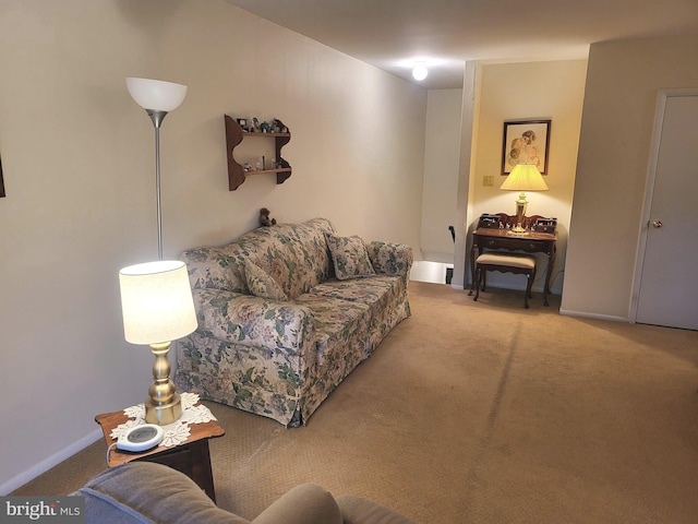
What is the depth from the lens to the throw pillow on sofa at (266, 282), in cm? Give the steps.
Edge pixels: (243, 262), (287, 299)
Physical size across the line of sight ≈ 34.6 cm
Size in pixels = √((287 - 243)² + (299 - 262)²) = 57 px
Focal length ≈ 480 px
Depth = focal length × physical size / size in pixels = 480 × 34.6 / 57 = 291.4 cm
